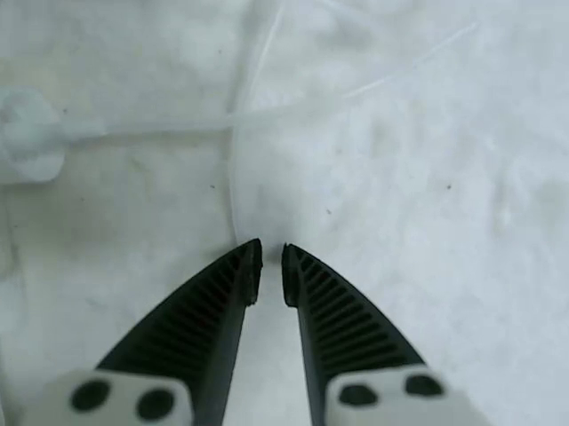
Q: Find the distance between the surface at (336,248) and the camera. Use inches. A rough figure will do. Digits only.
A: 5
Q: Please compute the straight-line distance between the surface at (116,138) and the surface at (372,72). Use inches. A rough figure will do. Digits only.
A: 3
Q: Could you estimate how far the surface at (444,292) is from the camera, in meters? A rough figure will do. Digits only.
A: 0.14
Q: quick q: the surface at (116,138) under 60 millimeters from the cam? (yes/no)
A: No
